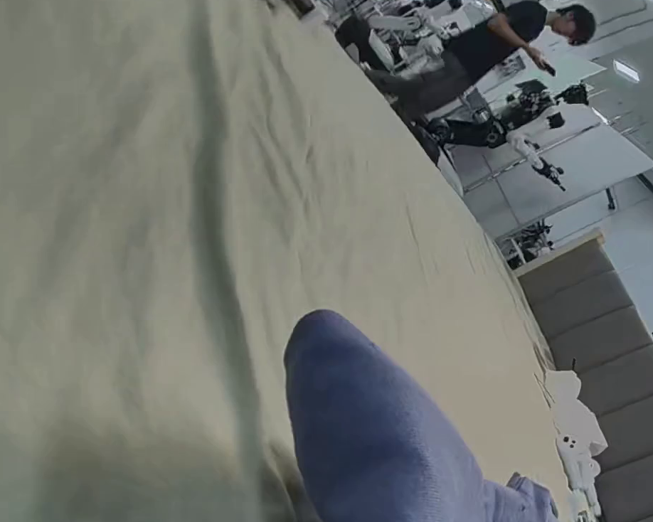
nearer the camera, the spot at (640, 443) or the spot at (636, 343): spot at (640, 443)
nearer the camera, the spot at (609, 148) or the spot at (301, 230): spot at (301, 230)
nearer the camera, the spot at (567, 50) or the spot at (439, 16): spot at (439, 16)
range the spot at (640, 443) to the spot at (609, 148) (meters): 2.94
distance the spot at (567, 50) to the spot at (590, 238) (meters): 5.51
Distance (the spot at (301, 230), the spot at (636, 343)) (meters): 1.17
